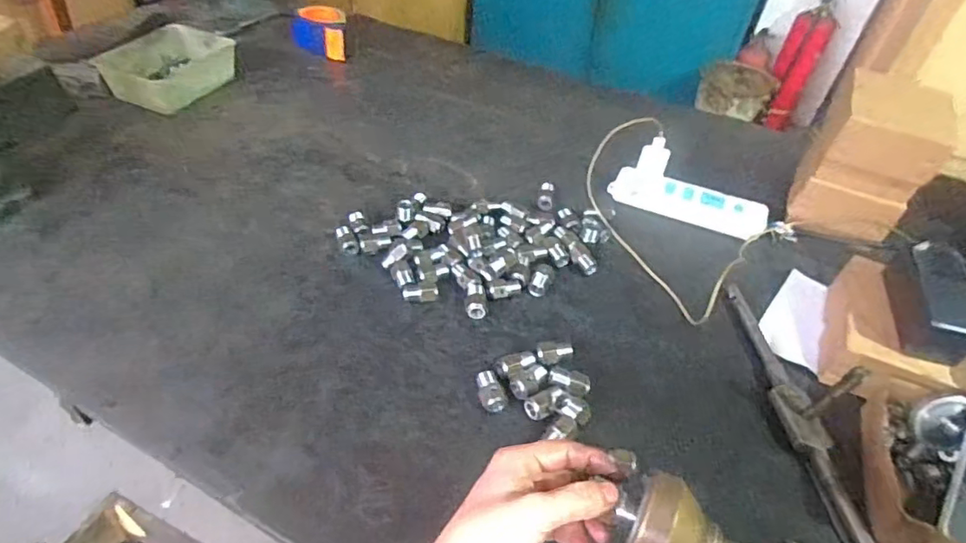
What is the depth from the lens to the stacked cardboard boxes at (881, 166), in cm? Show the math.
Opposite edges: (914, 81), (837, 236)
Actual size parallel to the image plane ≈ 22.6 cm
Apparent size = √((914 - 837)² + (236 - 81)²) = 173 px
Focal length ≈ 570 px
Depth = focal length × actual size / apparent size = 570 × 22.6 / 173 = 74.5 cm
